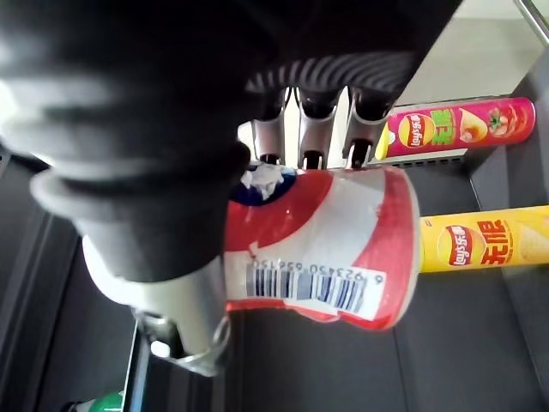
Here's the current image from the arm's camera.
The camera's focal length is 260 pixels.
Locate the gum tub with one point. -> 327,250
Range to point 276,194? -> 3.9 inches
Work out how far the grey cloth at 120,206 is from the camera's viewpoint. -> not in view
